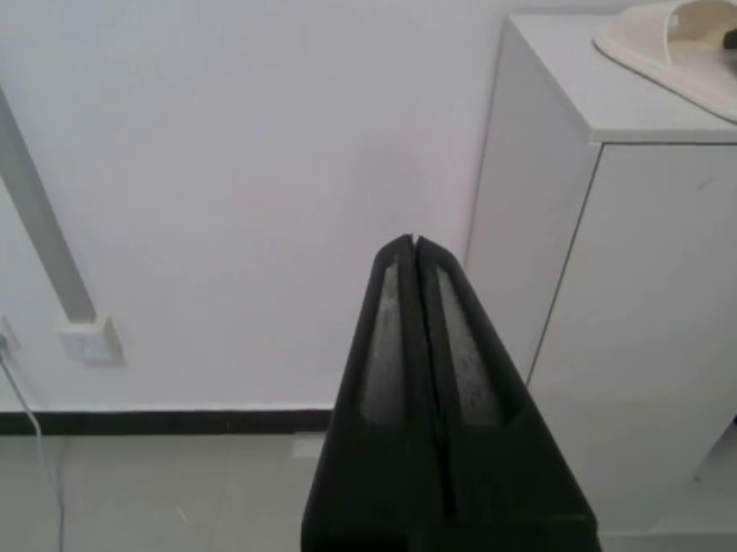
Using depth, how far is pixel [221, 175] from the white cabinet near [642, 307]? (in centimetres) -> approx. 52.5 centimetres
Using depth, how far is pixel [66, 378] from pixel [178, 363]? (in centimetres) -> approx. 21.6 centimetres
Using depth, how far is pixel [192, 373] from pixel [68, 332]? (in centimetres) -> approx. 21.6 centimetres
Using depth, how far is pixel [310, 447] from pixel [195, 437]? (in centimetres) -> approx. 23.9 centimetres
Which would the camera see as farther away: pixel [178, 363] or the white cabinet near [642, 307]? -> pixel [178, 363]
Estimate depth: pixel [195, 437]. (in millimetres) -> approx. 1108 millimetres
